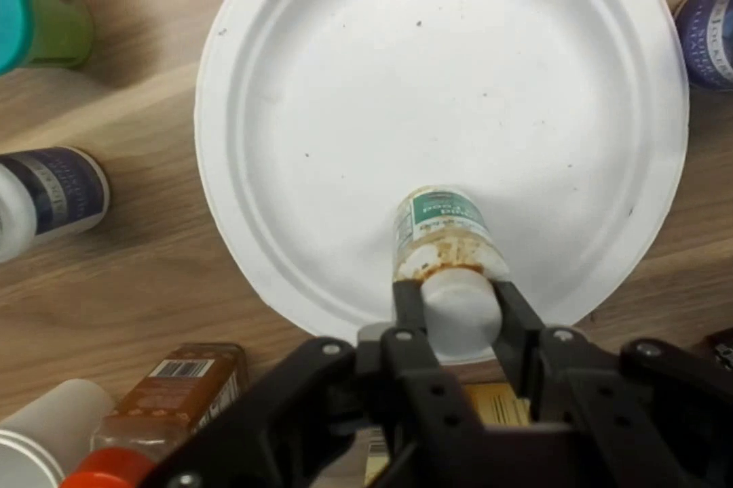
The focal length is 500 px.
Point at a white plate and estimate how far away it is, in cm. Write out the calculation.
Pixel: (512, 99)
Endpoints: (201, 171), (680, 171)
Apparent size = 680 - 201 = 479 px
Actual size ≈ 21.7 cm
Depth = focal length · actual size / apparent size = 500 · 21.7 / 479 = 22.7 cm
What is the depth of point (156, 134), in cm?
25.9
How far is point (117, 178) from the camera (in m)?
0.269
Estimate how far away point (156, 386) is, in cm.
24.8
